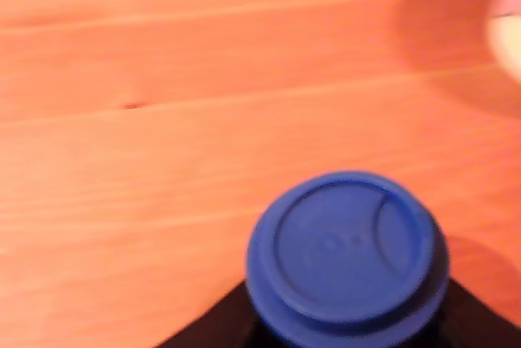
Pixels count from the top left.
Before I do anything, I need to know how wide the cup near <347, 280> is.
approx. 3.4 centimeters

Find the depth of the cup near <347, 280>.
approx. 9.1 centimeters

